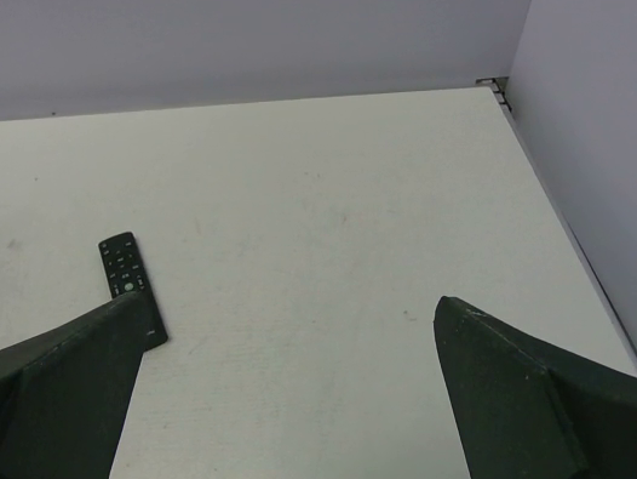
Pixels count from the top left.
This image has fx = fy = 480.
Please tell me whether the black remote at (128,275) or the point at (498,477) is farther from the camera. the black remote at (128,275)
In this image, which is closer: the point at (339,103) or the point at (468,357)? That would be the point at (468,357).
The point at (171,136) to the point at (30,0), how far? I'd say 251 mm.
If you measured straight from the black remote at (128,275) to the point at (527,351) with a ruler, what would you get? Approximately 447 mm.
